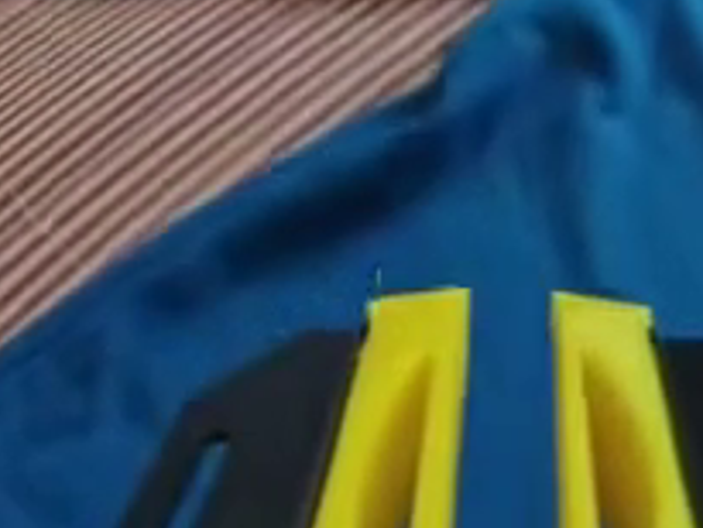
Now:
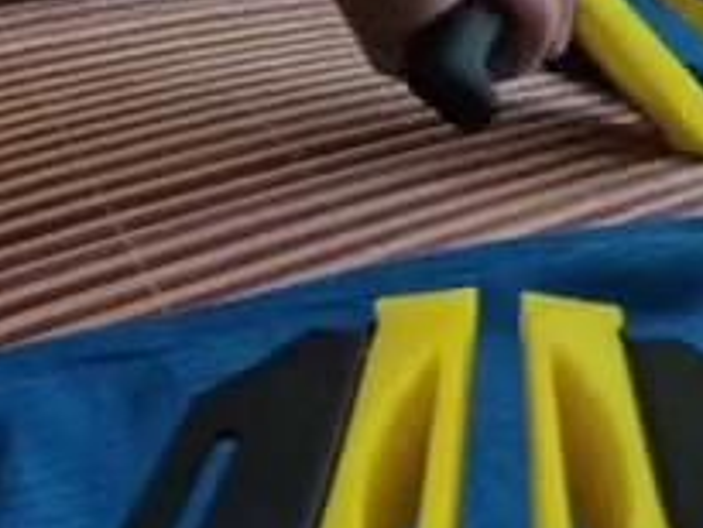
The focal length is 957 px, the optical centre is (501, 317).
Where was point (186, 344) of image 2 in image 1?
out of view
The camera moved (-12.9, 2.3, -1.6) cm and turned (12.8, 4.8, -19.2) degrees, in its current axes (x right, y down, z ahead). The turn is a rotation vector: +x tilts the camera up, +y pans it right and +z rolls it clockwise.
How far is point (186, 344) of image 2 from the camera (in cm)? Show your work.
In image 1: out of view, so can't triangulate
Estimated depth ≈ 27.7 cm
